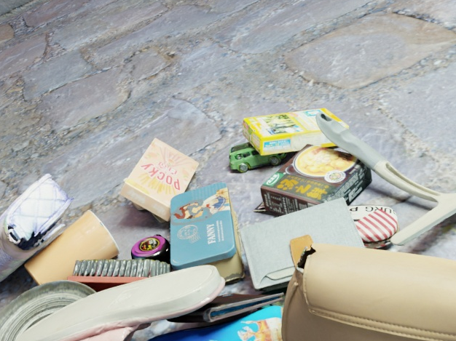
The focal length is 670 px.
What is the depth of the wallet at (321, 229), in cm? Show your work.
Opposite edges: (247, 265), (358, 232)
Physical size: about 13.4 cm
Apparent size = sqrt((358 - 247)^2 + (265 - 232)^2) = 116 px
Distance = focal length * physical size / apparent size = 670 * 13.4 / 116 = 77.4 cm
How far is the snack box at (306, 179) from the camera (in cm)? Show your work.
Opposite edges: (260, 190), (371, 171)
Physical size: about 15.4 cm
Apparent size = sqrt((371 - 260)^2 + (190 - 171)^2) = 113 px
Distance = focal length * physical size / apparent size = 670 * 15.4 / 113 = 91.3 cm
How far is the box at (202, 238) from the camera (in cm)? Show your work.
Opposite edges: (225, 183), (225, 280)
Physical size: about 12.9 cm
Apparent size = 280 - 183 = 97 px
Distance = focal length * physical size / apparent size = 670 * 12.9 / 97 = 89.1 cm
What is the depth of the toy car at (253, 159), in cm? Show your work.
Opposite edges: (229, 165), (286, 153)
Physical size: about 9.1 cm
Apparent size = sqrt((286 - 229)^2 + (165 - 153)^2) = 58 px
Distance = focal length * physical size / apparent size = 670 * 9.1 / 58 = 105.1 cm
